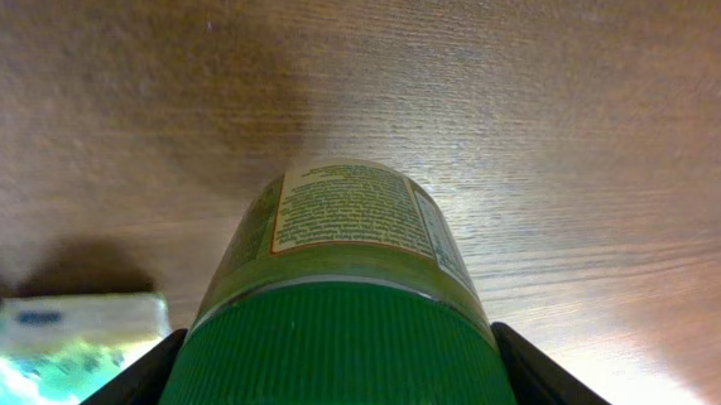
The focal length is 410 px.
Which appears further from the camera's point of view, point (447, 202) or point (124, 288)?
point (447, 202)

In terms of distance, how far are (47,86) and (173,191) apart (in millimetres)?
47

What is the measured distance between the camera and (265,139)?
0.143 m

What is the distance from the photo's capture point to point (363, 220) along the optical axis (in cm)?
8.2

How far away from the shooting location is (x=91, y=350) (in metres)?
0.124

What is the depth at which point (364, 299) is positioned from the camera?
2.47 inches

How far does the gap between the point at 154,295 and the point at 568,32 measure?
0.192 metres

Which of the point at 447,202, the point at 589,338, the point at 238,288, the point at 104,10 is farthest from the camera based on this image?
the point at 589,338

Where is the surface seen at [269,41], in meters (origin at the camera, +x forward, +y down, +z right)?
(0.127, -0.050, -0.028)

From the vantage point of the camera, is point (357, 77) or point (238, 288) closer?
point (238, 288)

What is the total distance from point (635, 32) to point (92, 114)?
21.2 centimetres

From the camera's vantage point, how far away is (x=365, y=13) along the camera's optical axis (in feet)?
0.439

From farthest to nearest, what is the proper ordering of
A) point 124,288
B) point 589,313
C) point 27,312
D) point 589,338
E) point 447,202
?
1. point 589,338
2. point 589,313
3. point 447,202
4. point 124,288
5. point 27,312

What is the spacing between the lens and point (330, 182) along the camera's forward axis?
96mm

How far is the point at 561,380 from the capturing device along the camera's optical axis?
0.067 m

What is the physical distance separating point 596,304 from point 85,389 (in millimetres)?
304

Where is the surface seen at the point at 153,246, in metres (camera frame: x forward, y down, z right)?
(0.148, 0.016, -0.076)

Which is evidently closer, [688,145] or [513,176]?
[513,176]

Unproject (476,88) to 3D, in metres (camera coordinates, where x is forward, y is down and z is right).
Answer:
(0.164, -0.045, 0.046)

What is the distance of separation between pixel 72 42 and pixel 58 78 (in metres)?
0.011

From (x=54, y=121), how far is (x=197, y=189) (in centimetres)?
4.6

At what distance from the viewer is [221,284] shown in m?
0.075

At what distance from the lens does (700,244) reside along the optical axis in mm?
301
